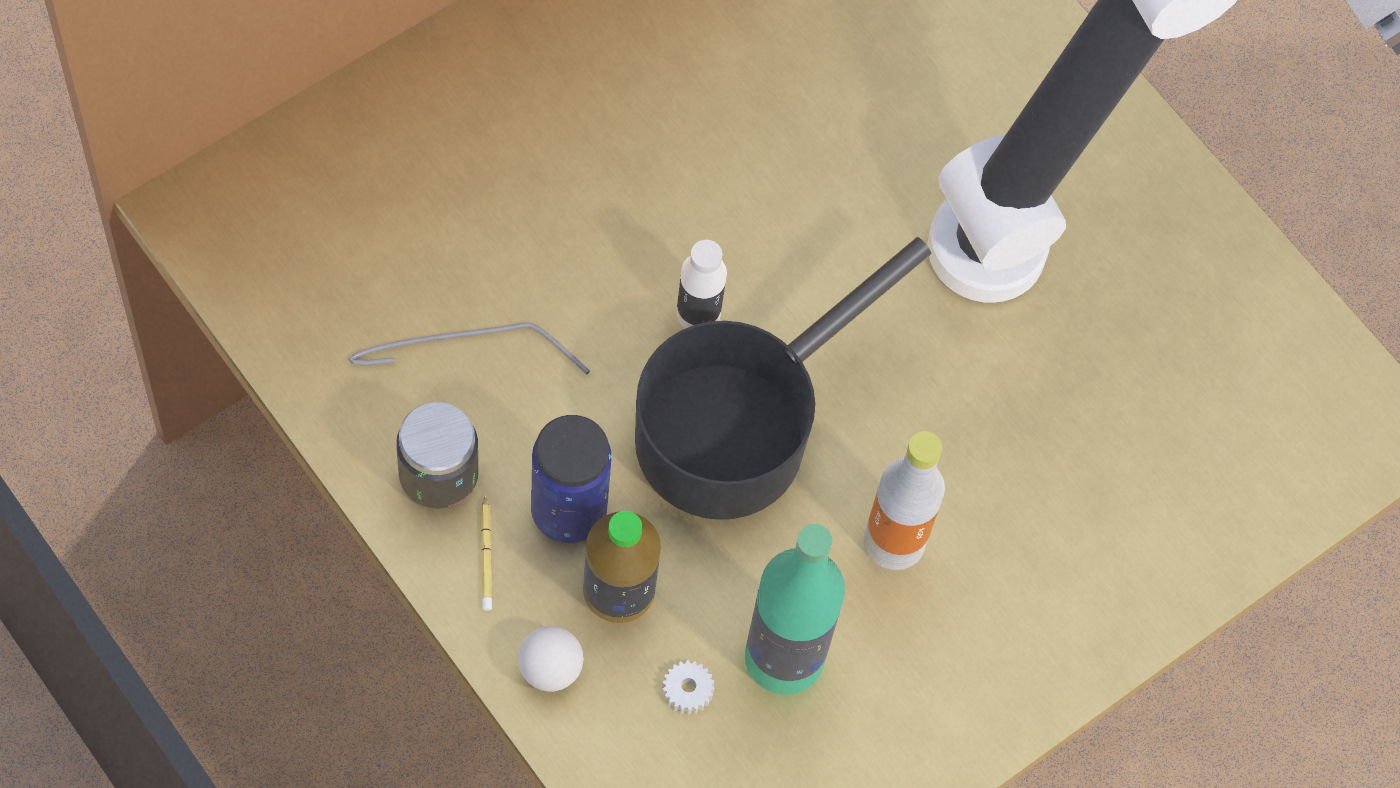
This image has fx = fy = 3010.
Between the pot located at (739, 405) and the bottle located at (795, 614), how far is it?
0.35 m
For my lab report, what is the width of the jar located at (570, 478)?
0.07 m
